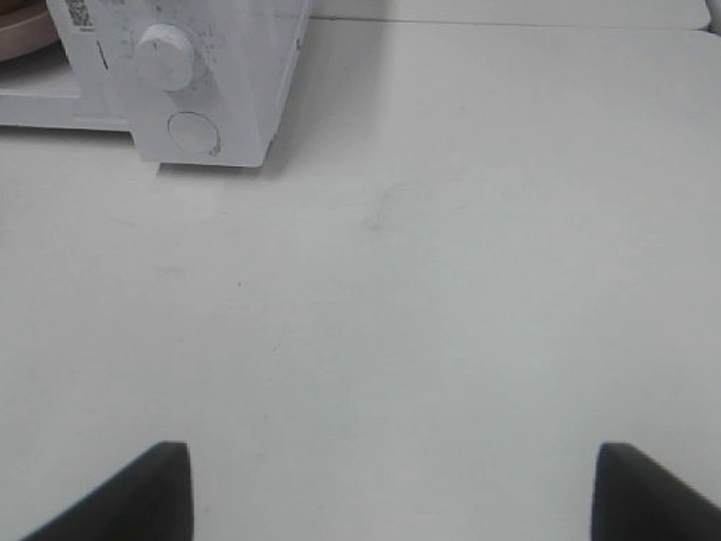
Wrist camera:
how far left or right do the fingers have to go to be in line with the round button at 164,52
left: 5.3 in
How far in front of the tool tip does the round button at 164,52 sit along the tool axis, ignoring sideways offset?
around 14.1 in
